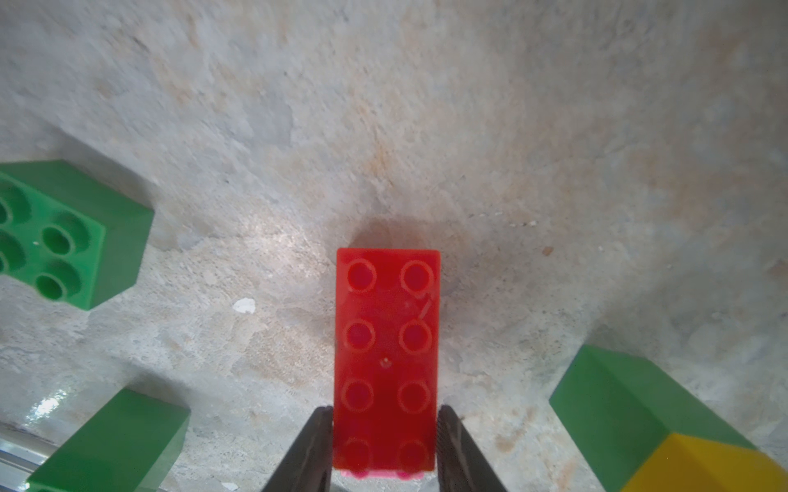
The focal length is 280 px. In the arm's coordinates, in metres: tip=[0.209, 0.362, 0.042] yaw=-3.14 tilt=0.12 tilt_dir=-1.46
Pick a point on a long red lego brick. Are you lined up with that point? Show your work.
Long red lego brick: at (385, 340)
Spot straight below the gripper: (384, 417)
Error right in the image ~ 0.000 m
Error up in the image ~ 0.029 m
Image right, in the arm's axes = (cos(yaw), sin(yaw)) = (cos(-3.14), sin(-3.14)) = (-1.000, -0.002)
Image up, in the arm's axes = (-sin(yaw), cos(yaw)) = (0.002, -1.000)
Move = error right * image right + error up * image up = 0.000 * (-1.000, -0.002) + 0.029 * (0.002, -1.000) = (0.000, -0.029) m
Target = tip + move = (0.209, 0.362) + (0.000, -0.029) = (0.209, 0.333) m
Length of the move = sqrt(0.000**2 + (-0.029)**2) = 0.029 m
Lined up (within 0.02 m)? 0.029 >= 0.02, so no
